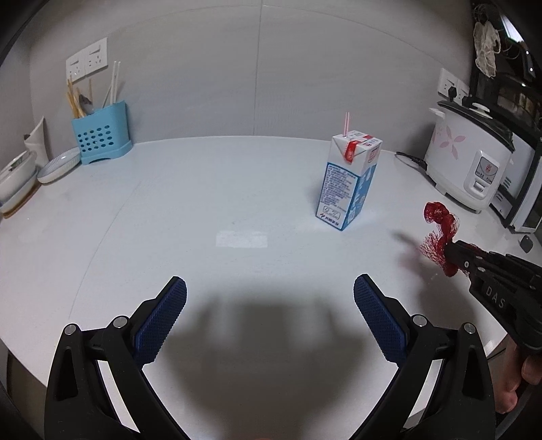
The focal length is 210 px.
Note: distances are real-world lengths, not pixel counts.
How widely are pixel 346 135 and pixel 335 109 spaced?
31.0cm

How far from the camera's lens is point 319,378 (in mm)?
121

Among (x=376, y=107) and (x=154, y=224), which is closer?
(x=154, y=224)

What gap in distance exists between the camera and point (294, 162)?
1.247ft

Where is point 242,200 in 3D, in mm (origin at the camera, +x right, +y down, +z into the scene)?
(-35, -30, 280)

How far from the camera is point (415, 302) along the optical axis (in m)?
0.168

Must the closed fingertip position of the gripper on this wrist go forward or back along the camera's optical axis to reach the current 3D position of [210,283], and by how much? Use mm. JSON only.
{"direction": "forward", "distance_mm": 51}

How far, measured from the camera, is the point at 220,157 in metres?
0.377

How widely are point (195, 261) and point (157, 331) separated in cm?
13.3

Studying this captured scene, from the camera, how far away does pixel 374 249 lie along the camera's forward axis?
22.4cm

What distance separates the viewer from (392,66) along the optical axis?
340 mm

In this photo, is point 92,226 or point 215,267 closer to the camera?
point 215,267

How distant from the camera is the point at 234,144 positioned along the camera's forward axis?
43.3cm

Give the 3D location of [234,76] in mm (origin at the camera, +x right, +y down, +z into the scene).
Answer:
(-76, -321, 373)

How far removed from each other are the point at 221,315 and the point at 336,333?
0.320ft

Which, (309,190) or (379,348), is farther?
(309,190)

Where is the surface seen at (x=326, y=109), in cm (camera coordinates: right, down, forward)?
(13.9, -27.1, 43.5)

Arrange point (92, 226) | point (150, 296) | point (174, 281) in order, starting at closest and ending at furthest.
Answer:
point (174, 281) → point (150, 296) → point (92, 226)

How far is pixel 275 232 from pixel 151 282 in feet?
0.475

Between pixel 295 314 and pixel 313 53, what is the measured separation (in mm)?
490

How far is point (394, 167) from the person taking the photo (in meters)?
0.429

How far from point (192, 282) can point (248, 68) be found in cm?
43.2

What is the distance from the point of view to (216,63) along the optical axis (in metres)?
0.347

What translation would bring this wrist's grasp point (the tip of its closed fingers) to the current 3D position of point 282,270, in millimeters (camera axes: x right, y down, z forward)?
(14, 12, 67)

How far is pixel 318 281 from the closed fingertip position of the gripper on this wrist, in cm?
7.9

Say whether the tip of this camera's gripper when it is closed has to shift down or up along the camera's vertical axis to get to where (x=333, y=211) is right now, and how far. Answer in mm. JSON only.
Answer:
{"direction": "up", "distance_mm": 48}

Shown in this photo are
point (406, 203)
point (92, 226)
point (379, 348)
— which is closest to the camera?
point (379, 348)
